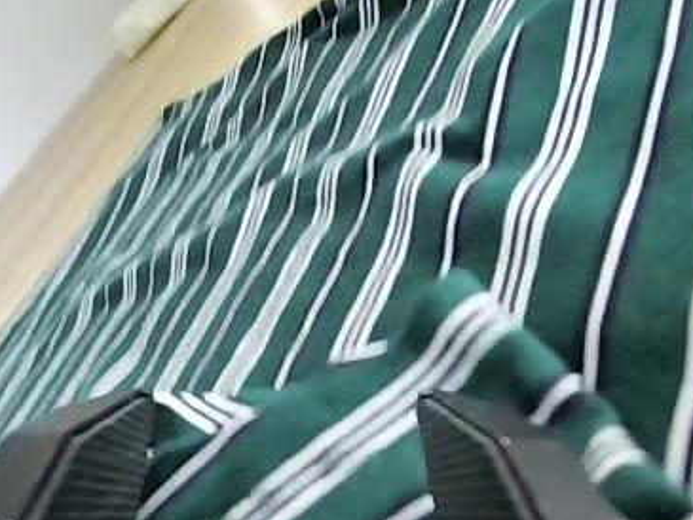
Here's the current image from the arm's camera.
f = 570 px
The point at (553, 55) from the point at (485, 33), distance in centimetres?
5.8 centimetres
How long would a straight line from the point at (67, 260) to the point at (325, 340) be in centimetres?
30.1 centimetres
What distance separates the point at (553, 55) from the camera in centimetres?
18.3 centimetres
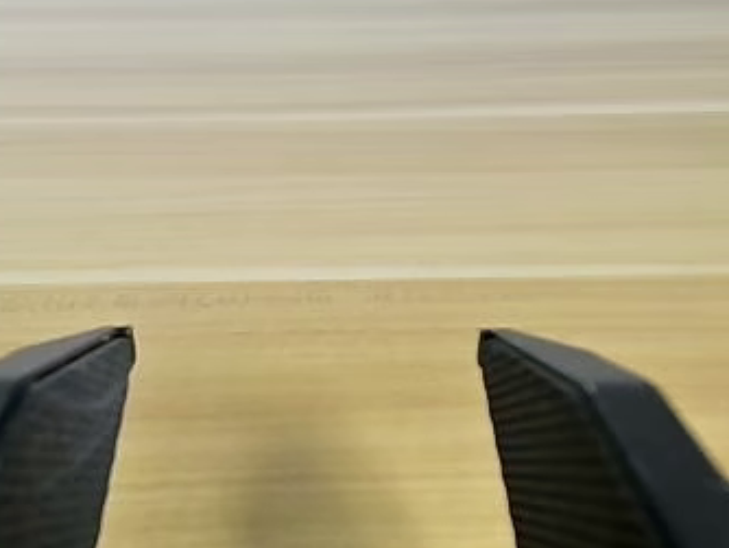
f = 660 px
The point at (125, 201) from the point at (188, 332), distance in centimetres?
8.0 centimetres
How long would a straight line from the point at (12, 247) to the point at (225, 354) be in centimetres?
8.9 centimetres
What distance separates the point at (474, 108) from the camera in centimetres?
31.0 centimetres
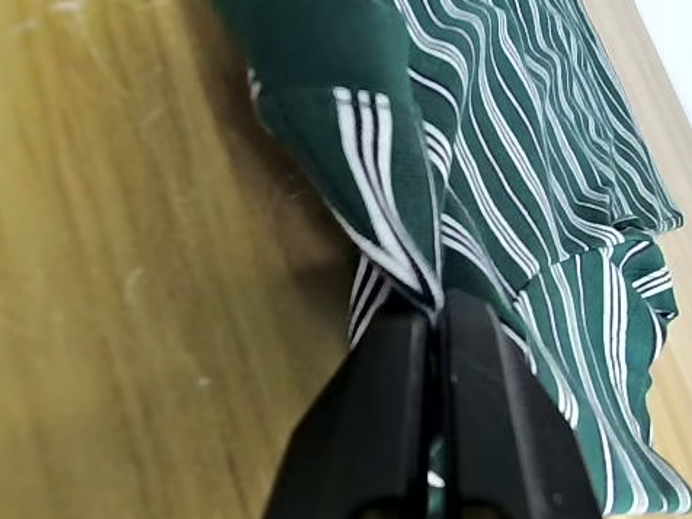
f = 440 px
The point at (529, 390) from the point at (89, 201), distance in centimetres?
9.4 centimetres
How long would a straight line from the point at (237, 381) to the point at (92, 99) be in centimetres?
7.1 centimetres
What distance separates the point at (237, 381) from the camera in centimetres?
10.1 centimetres
